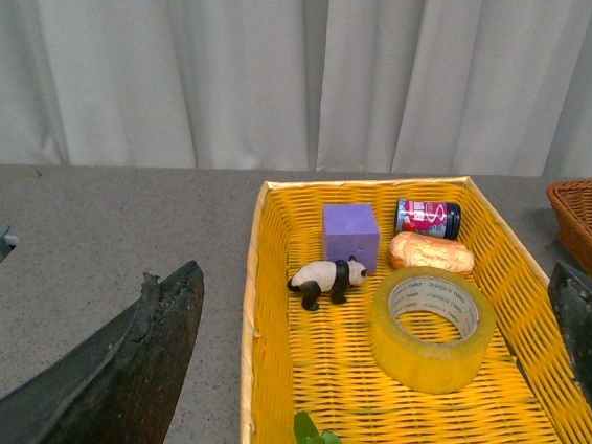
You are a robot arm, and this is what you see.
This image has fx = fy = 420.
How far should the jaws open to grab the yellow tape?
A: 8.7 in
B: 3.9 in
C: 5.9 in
B
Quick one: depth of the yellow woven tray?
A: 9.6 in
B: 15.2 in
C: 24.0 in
B
